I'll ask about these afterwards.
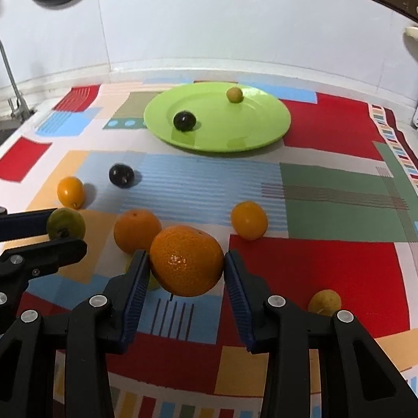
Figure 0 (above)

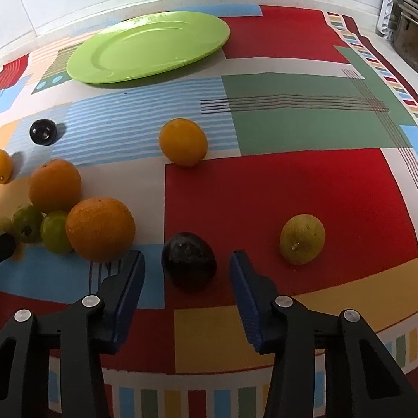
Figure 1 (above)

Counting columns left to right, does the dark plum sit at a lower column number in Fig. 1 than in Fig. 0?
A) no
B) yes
B
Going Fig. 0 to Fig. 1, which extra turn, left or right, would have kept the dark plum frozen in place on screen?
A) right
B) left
B
